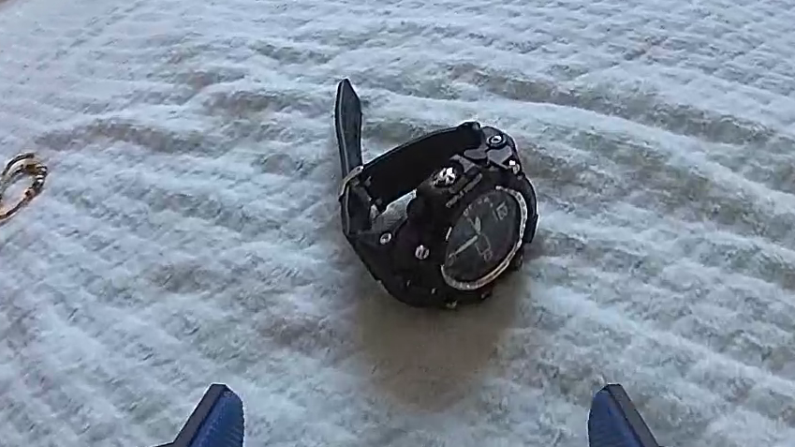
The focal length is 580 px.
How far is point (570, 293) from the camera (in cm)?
19.7
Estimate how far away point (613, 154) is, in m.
0.234
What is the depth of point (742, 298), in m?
0.182
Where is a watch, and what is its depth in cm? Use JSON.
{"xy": [442, 222], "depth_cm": 17.8}
